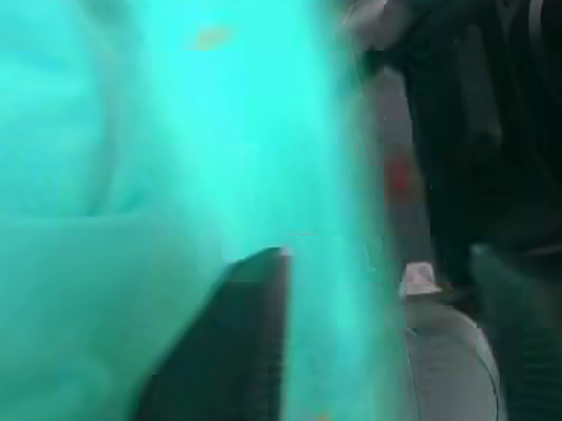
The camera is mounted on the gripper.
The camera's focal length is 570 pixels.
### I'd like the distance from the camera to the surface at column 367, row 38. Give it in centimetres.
Its depth is about 32.1 cm.

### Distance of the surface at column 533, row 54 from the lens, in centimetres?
It's 20.2 cm away.

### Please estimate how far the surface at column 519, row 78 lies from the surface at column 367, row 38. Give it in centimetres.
Close to 13.2 cm.

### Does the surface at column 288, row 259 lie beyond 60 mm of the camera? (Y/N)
Y

